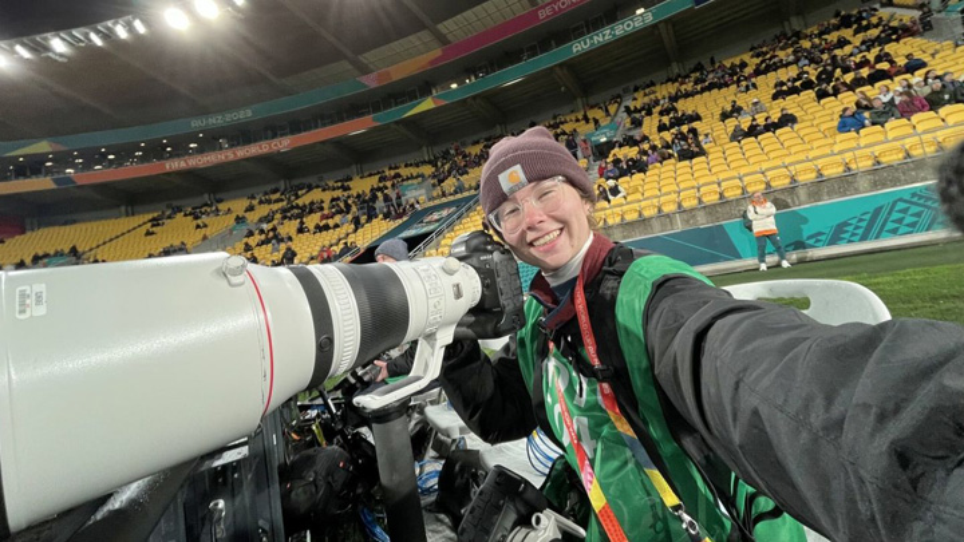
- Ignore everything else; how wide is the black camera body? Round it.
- That'd be about 14 centimeters.
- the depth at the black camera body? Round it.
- Roughly 95 centimeters.
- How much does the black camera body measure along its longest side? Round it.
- Looks like 21 centimeters.
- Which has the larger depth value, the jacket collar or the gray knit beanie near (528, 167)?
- It would be the gray knit beanie.
